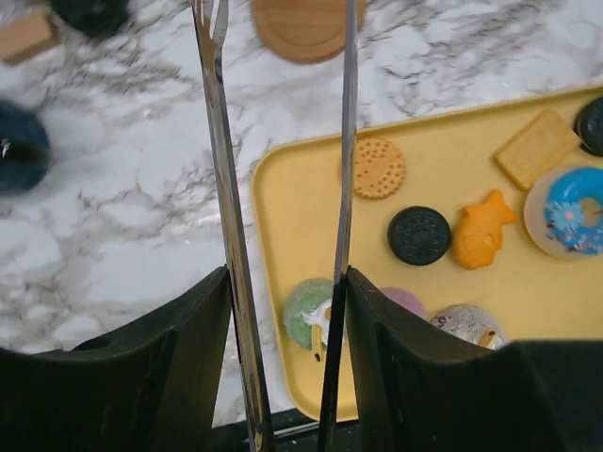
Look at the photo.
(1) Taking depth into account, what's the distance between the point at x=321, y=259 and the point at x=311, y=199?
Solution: 4.9 centimeters.
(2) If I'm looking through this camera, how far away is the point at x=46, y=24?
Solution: 29.7 centimeters.
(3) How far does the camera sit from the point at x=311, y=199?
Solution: 29.6 centimeters.
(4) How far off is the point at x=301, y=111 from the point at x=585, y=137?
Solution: 21.3 centimeters.
